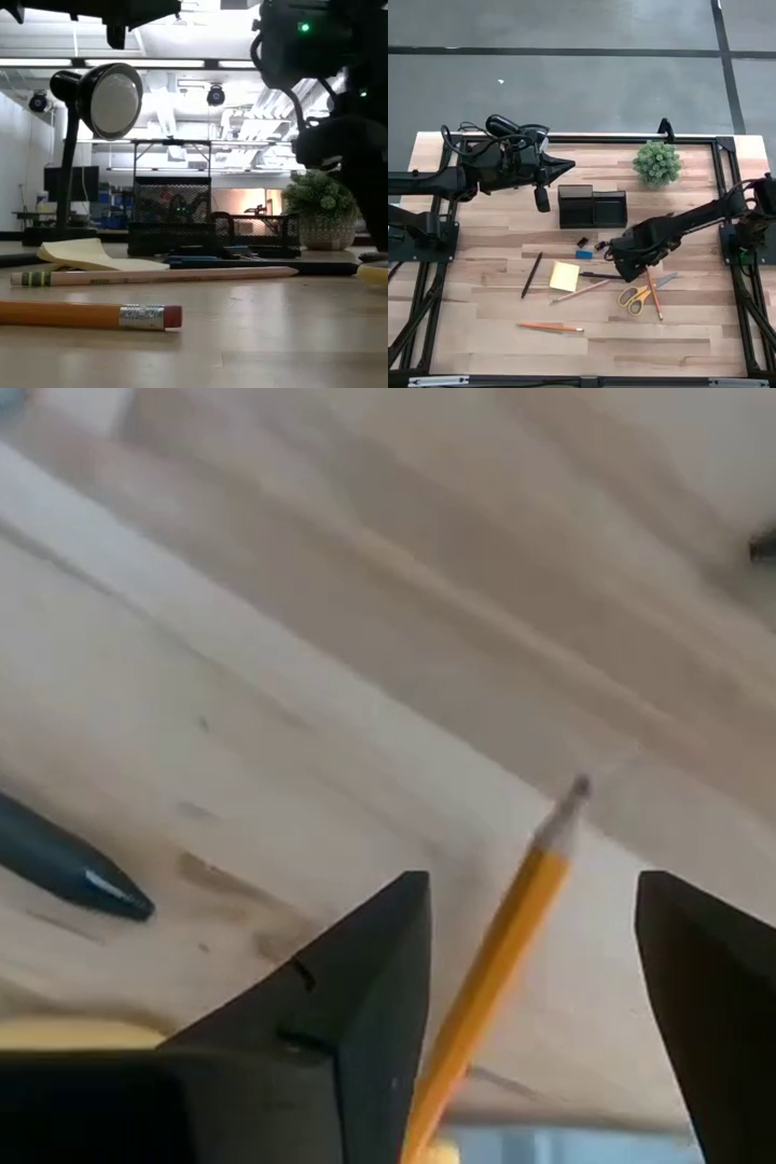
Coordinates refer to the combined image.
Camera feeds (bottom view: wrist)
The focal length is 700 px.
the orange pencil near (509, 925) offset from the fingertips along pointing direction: 1 cm
